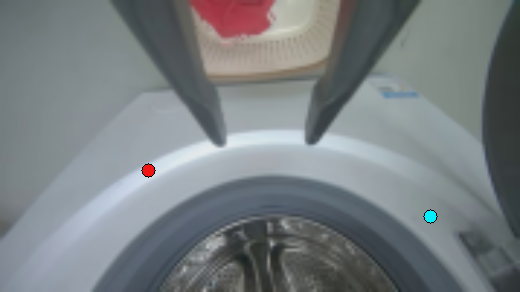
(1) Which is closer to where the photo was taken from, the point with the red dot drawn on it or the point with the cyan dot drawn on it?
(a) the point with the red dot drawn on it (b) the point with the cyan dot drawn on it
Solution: b
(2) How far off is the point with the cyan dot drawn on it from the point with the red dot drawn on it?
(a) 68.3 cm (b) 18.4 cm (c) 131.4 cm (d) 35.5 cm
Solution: d
